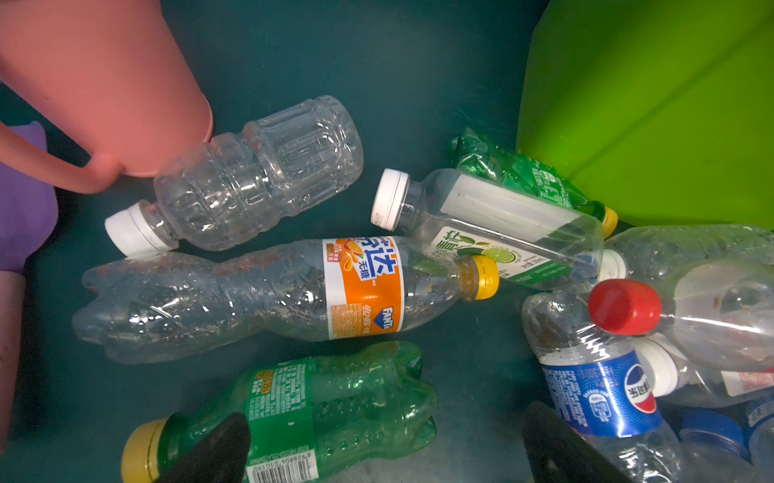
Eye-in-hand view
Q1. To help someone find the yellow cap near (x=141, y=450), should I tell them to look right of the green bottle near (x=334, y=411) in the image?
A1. No

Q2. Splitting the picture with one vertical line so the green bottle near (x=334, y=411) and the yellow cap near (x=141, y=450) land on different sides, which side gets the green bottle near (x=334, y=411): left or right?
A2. Right

